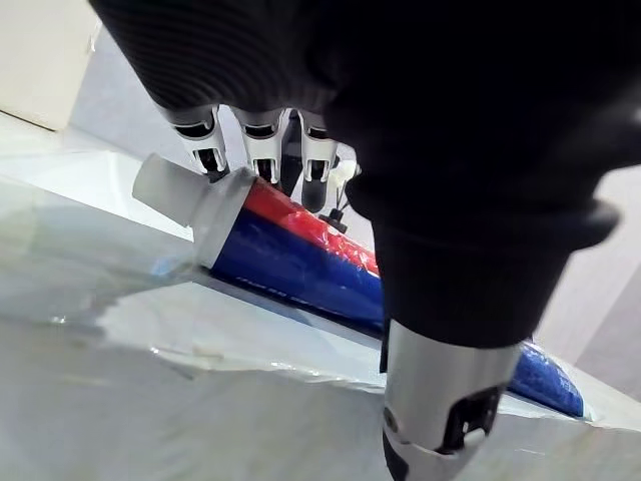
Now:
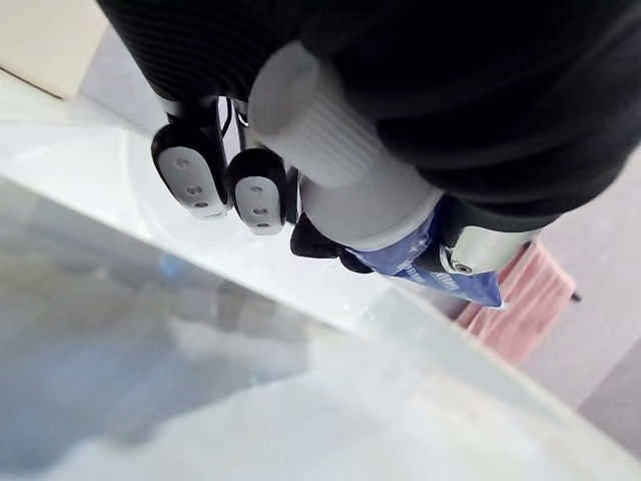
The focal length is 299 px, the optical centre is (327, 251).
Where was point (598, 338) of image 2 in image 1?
[581, 314]
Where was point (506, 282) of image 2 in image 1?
hidden
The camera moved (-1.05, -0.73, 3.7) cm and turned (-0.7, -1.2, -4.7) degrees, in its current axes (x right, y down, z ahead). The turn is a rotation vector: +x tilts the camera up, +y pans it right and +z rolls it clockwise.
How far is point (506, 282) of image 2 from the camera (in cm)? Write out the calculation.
Same point in image 1: hidden, so can't triangulate
Depth ≈ 70.8 cm
